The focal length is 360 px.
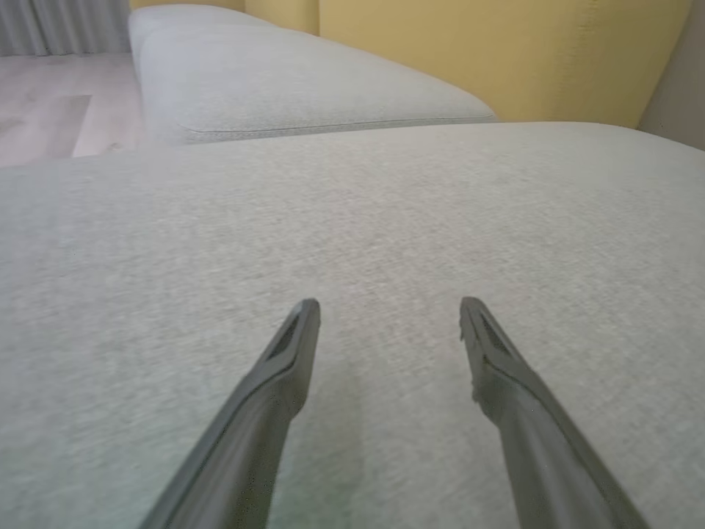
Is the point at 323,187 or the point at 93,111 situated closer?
the point at 323,187

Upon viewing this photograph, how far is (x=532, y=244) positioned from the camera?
168mm

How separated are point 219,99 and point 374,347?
0.486 m

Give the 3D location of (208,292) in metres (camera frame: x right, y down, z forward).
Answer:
(-0.051, 0.010, 0.134)

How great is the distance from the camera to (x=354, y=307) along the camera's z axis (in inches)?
5.09

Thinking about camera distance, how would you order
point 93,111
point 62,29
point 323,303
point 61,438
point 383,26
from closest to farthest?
point 61,438 < point 323,303 < point 383,26 < point 93,111 < point 62,29

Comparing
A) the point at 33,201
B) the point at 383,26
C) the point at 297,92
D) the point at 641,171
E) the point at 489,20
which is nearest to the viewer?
the point at 33,201

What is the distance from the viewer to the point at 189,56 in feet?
2.292

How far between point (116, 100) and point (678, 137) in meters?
2.120

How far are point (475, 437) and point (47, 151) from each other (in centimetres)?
158.4

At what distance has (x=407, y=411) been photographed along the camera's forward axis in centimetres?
9.9

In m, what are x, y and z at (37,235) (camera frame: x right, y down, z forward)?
(-0.134, -0.012, 0.163)

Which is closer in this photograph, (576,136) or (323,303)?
(323,303)

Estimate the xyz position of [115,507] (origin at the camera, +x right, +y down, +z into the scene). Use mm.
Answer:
(-53, 54, 80)

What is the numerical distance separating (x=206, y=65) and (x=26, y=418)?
0.672 m

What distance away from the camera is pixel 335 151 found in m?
0.262

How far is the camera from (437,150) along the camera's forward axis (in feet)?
0.895

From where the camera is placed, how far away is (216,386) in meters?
0.104

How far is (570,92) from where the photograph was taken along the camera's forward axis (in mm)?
589

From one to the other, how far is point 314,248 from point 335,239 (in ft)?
0.036

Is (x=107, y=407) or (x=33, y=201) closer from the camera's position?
(x=107, y=407)

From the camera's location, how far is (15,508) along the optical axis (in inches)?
3.10

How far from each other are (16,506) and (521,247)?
0.188m
